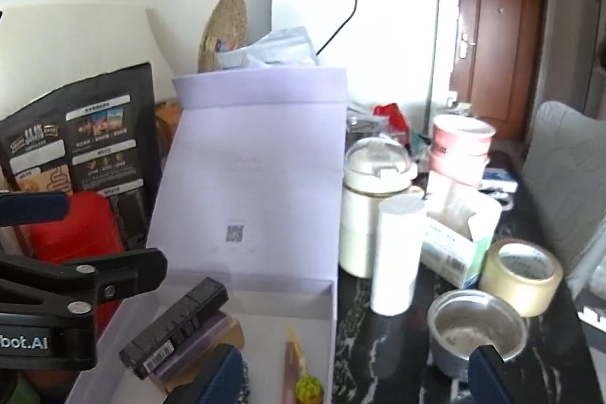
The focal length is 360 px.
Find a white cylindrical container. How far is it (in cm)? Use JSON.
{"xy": [400, 224], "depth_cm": 33.8}
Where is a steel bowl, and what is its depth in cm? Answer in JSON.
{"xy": [466, 319], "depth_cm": 36.7}
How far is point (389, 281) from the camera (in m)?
0.382
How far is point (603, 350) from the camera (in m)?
1.221
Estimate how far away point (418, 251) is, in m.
0.372
